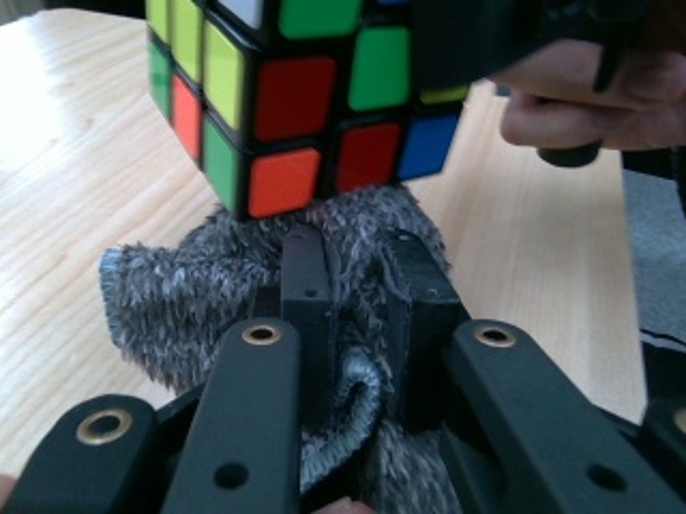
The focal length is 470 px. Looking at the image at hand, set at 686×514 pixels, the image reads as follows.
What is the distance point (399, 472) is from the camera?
0.280 ft

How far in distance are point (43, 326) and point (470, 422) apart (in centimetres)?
18.6

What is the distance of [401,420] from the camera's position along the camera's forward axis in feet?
0.284

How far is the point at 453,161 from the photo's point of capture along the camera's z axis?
309 millimetres

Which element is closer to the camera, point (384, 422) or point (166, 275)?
point (384, 422)

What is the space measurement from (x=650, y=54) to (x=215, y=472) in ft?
0.554

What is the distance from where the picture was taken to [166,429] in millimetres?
67

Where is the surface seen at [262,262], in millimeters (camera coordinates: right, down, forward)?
(-21, 1, 118)

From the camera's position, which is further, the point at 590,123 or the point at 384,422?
the point at 590,123

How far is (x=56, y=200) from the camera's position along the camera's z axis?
25.2cm

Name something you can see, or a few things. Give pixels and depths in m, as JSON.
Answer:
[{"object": "fuzzy grey cloth", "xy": [202, 294], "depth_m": 0.111}]

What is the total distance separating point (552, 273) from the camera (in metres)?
0.237

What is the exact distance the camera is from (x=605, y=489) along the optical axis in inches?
2.09

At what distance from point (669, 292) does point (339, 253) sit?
1442mm

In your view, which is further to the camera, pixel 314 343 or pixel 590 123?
pixel 590 123

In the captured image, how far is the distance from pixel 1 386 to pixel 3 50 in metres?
0.404

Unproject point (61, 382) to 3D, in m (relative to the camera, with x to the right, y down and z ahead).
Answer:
(-0.108, 0.048, 0.168)

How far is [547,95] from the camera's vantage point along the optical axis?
17.4cm
